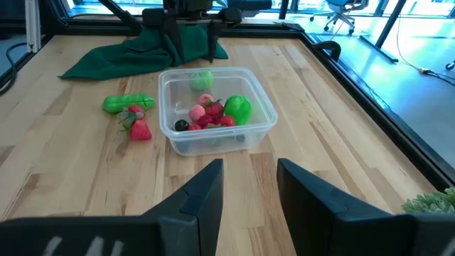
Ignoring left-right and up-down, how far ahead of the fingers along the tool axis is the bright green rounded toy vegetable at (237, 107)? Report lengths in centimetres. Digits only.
27.4

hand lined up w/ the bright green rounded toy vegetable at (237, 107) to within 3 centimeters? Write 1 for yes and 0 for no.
0

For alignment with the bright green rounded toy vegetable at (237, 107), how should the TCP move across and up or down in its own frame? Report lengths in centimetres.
0.2 to the left / 4.5 down

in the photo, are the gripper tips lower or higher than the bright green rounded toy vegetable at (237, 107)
lower

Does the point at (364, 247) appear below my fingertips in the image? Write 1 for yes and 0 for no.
1

